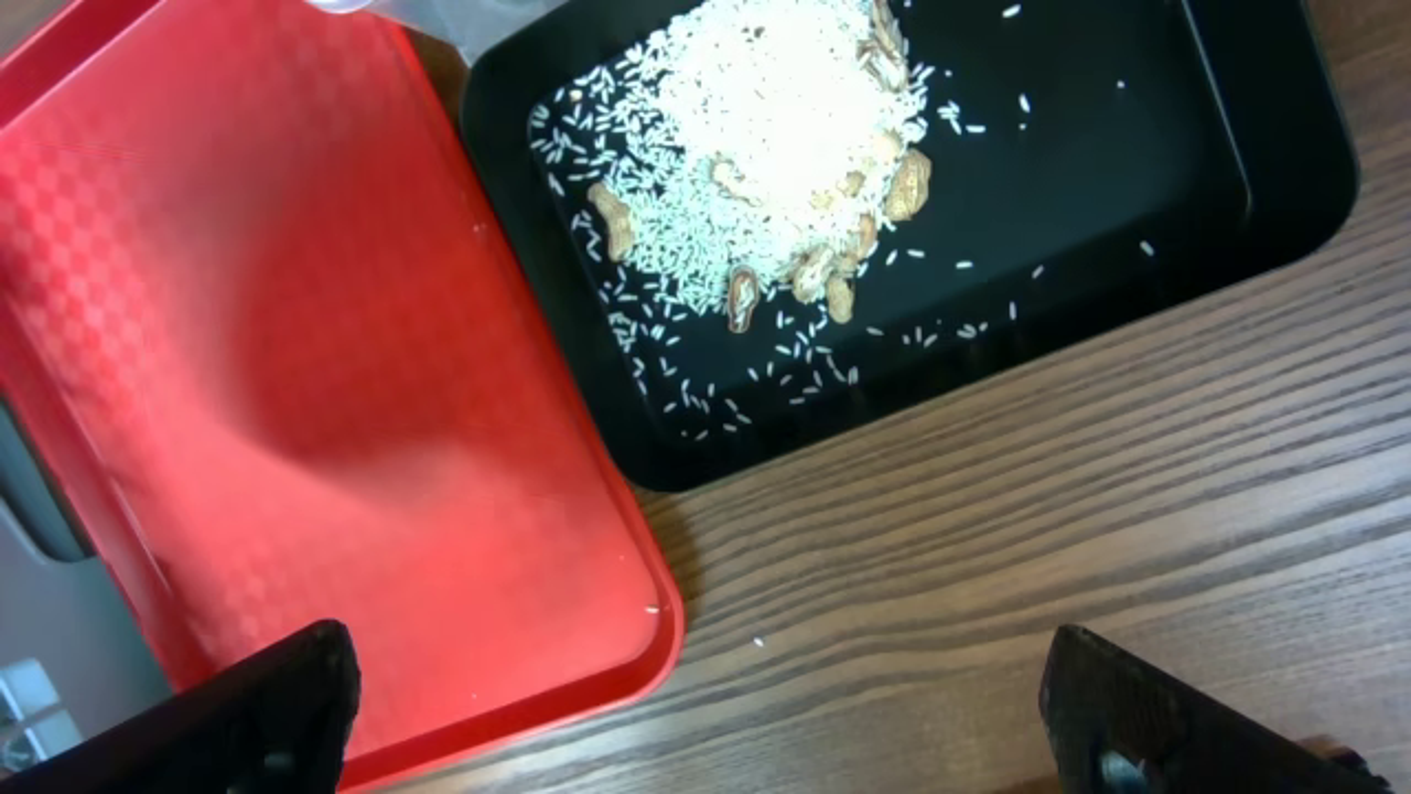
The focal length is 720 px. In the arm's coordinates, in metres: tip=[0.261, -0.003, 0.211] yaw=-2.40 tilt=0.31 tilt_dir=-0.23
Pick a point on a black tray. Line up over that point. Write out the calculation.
Black tray: at (1193, 162)
Where the gripper would land: (792, 392)
Gap right in the picture ≈ 0.145 m
Gap up in the picture ≈ 0.093 m
Picture right, in the arm's axes = (cos(yaw), sin(yaw)) = (cos(-2.40), sin(-2.40)) = (-0.737, -0.675)
Picture up, in the arm's axes = (-sin(yaw), cos(yaw)) = (0.675, -0.737)
Move = gap right * picture right + gap up * picture up = 0.145 * (-0.737, -0.675) + 0.093 * (0.675, -0.737) = (-0.044, -0.166) m
New position = tip + move = (0.261, -0.003) + (-0.044, -0.166) = (0.217, -0.169) m
Length of the move = sqrt((-0.044)^2 + (-0.166)^2) = 0.172 m
Already lined up (within 0.02 m)? 0.172 >= 0.02, so no
